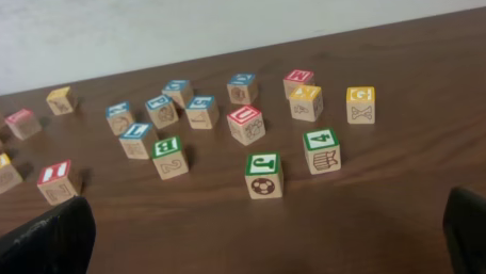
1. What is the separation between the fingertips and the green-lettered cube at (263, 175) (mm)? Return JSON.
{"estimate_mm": 214}
